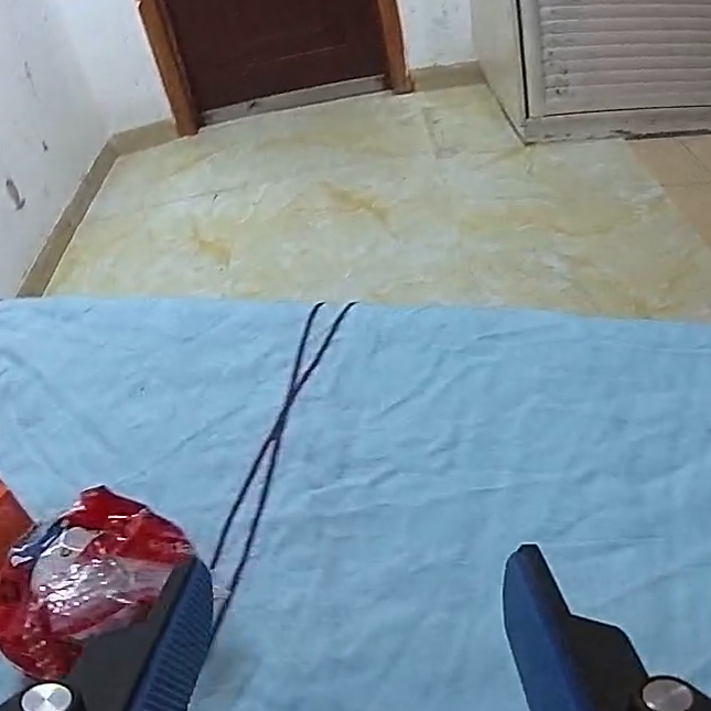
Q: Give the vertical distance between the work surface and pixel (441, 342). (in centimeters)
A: 0.0
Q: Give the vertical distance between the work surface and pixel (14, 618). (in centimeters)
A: 3.0
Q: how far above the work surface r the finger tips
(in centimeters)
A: 5.8
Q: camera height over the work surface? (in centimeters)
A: 17.6
